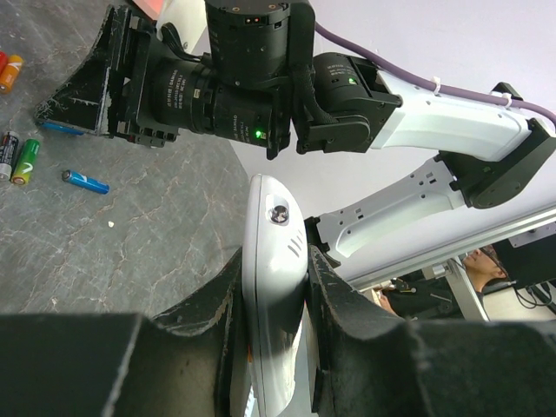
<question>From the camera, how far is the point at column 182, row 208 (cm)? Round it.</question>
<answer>46 cm</answer>
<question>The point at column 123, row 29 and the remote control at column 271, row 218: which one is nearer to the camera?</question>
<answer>the remote control at column 271, row 218</answer>
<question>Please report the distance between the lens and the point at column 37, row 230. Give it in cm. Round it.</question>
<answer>26 cm</answer>
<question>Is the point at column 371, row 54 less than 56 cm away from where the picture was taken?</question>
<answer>yep</answer>
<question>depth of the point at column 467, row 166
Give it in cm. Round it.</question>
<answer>41 cm</answer>
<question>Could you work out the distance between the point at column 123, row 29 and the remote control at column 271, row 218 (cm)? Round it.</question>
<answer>23 cm</answer>
